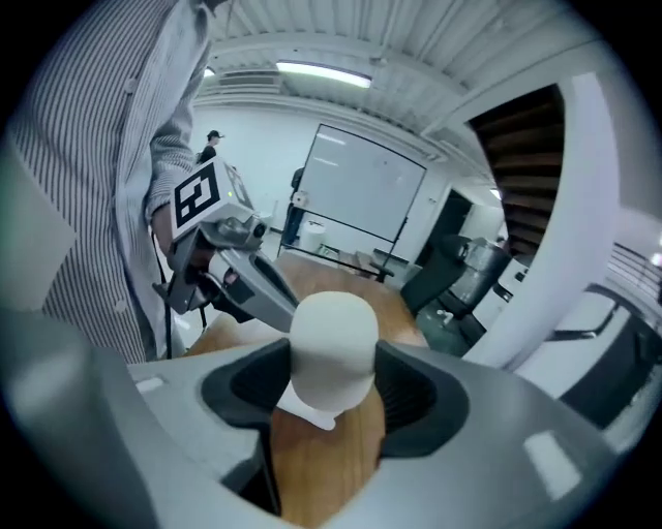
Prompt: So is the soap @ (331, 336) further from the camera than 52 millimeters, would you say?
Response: yes

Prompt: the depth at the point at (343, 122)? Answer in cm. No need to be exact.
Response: 219

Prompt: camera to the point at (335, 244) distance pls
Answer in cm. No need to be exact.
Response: 316

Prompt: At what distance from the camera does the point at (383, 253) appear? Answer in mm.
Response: 3189

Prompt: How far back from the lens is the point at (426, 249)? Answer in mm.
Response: 3147

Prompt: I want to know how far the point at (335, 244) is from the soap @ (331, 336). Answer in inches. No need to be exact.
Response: 122

